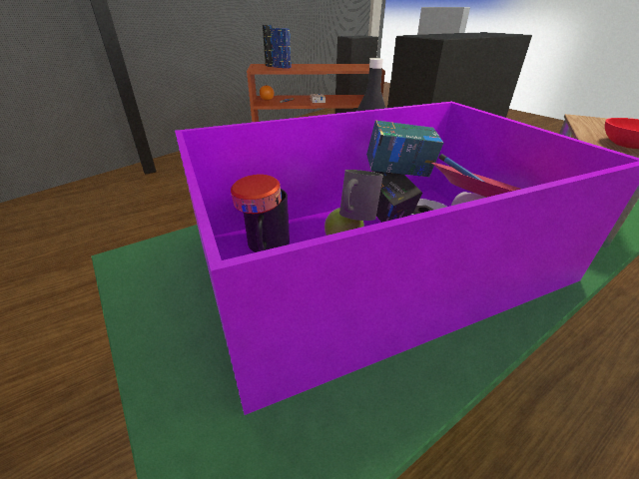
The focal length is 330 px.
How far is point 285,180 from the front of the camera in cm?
68.5

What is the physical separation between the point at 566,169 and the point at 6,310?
205.3cm

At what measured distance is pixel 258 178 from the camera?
0.589 meters

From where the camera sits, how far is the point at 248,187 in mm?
564

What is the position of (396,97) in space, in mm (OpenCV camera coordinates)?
(361, -664, 1546)

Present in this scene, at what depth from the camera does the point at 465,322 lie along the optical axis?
1.616 ft

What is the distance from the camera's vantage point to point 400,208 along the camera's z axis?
63.6 centimetres

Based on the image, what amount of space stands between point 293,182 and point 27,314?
149.3 cm

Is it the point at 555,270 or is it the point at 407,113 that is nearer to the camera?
the point at 555,270

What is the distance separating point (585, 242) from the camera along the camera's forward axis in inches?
20.20

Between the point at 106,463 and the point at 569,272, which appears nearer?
the point at 569,272

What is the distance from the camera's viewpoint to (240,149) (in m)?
0.614

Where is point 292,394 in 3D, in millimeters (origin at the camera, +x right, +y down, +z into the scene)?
(-34, 190, 405)

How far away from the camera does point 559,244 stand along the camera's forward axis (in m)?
0.481

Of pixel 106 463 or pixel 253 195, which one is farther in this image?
pixel 106 463

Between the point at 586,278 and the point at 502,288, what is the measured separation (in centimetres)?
23.6

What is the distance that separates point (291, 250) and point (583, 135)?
26.97 inches
